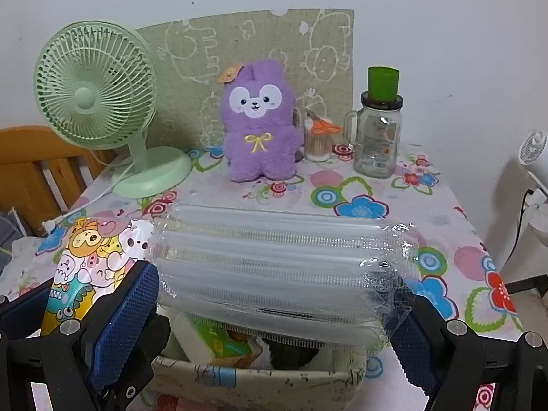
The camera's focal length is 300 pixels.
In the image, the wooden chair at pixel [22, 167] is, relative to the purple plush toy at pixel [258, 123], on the left.
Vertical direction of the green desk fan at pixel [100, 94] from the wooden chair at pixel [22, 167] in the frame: up
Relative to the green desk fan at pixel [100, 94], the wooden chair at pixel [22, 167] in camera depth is farther.
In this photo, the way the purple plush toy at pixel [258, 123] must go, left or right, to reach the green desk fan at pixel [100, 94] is left.
